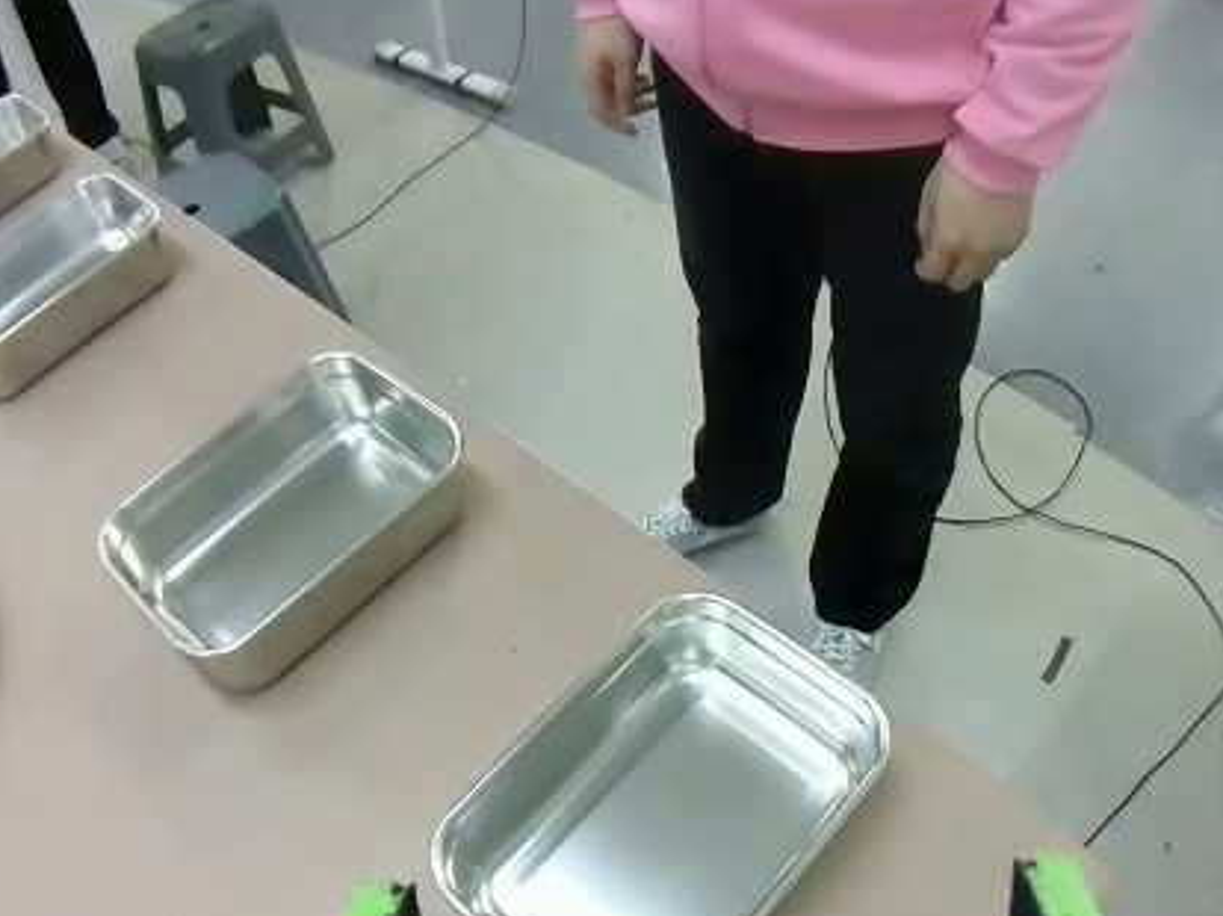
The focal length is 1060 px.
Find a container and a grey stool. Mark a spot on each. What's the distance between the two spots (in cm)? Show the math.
Container: at (669, 802), depth ≈ 49.0 cm
Grey stool: at (202, 51), depth ≈ 187.3 cm
Offset in the image plane ≈ 157.2 cm
Depth offset = 187.3 − 49.0 = 138.3 cm
Straight-line distance = √(offset in the image plane² + depth offset²) = √(157.2² + 138.3²) = 209.4 cm
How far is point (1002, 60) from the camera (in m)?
0.677
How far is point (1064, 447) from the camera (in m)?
1.744
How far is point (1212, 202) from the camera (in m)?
2.146
